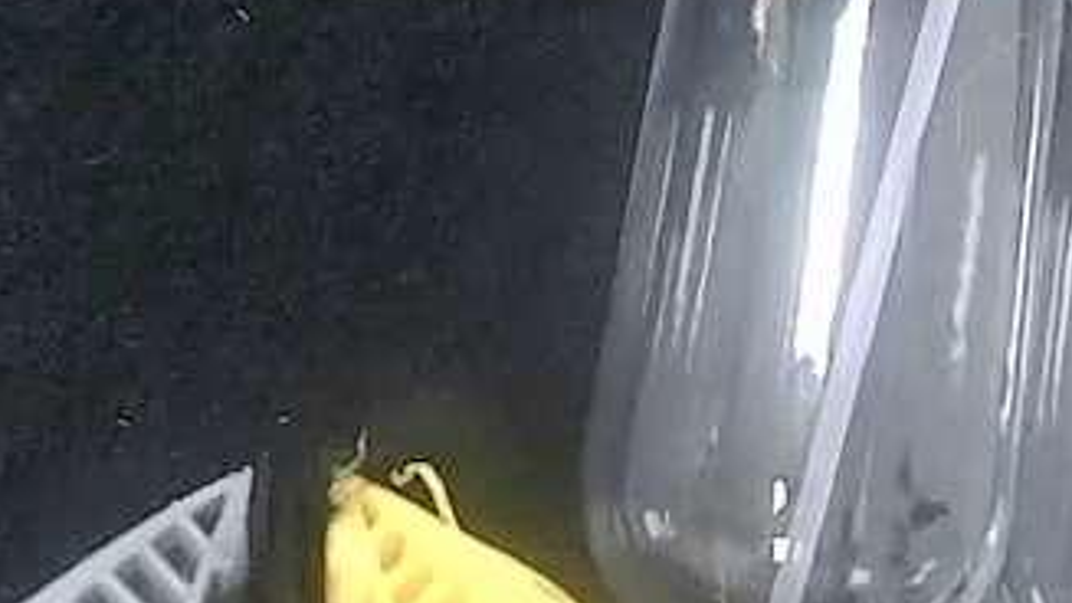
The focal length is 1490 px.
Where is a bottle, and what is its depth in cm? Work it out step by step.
Position in the image: (804, 371)
Edges: (623, 235), (1013, 284)
Size in pixels = sqrt((1013 - 623)**2 + (284 - 235)**2) = 393 px
True size ~ 3.9 cm
Distance = focal length * true size / size in pixels = 1490 * 3.9 / 393 = 14.8 cm
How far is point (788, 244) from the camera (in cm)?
14.5
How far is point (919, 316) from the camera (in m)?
0.144
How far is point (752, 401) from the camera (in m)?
0.141
